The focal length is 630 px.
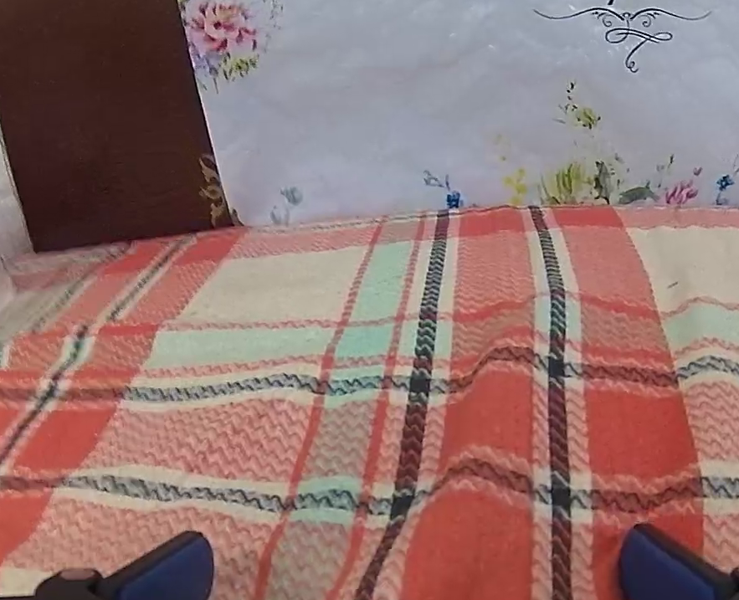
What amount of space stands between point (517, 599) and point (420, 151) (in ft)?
0.83

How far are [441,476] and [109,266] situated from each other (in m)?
0.25

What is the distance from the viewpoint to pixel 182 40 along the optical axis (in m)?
0.31

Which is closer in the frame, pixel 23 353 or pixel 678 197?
pixel 23 353

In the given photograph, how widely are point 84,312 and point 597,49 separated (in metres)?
0.28

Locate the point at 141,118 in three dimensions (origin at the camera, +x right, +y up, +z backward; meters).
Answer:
(-0.131, 0.108, -0.336)

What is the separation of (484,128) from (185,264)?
0.546 feet

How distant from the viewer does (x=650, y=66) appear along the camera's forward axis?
28.0cm

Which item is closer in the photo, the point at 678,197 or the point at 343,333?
the point at 343,333

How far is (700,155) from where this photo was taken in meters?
0.30

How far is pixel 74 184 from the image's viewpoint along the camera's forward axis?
0.36 meters

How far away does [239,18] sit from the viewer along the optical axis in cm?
30.1

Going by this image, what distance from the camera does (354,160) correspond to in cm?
33.4

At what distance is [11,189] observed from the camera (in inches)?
14.93

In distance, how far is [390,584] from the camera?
12.1 centimetres

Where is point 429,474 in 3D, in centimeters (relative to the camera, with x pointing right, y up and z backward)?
(1.5, -4.4, -15.3)

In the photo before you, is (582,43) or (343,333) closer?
(343,333)

